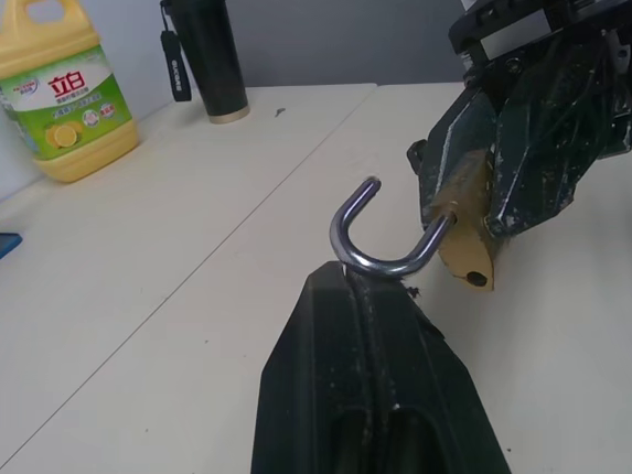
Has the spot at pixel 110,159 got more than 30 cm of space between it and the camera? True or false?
True
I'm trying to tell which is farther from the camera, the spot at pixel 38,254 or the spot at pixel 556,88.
The spot at pixel 38,254 is further away.
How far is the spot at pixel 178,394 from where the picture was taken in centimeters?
Roughly 26 cm.
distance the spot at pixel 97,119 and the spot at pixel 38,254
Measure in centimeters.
approx 23 cm
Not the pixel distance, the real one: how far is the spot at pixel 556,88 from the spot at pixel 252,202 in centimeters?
About 35 cm.
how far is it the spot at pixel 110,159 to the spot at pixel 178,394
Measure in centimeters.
I'd say 47 cm.
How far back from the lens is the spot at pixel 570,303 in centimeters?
25 cm, roughly.
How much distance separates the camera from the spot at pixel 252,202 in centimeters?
The spot at pixel 252,202 sits about 44 cm away.
